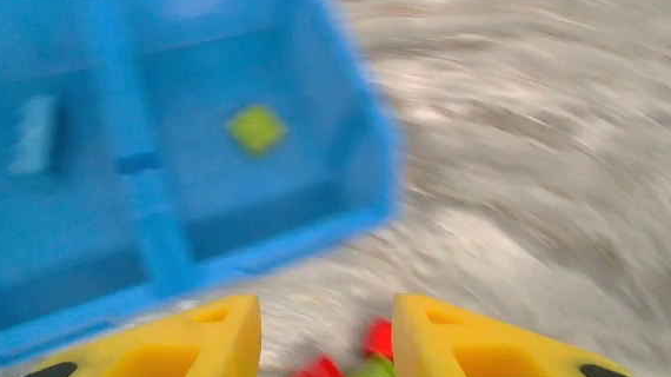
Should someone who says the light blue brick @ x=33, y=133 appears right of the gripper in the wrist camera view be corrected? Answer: yes
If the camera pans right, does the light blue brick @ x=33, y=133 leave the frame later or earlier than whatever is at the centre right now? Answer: earlier
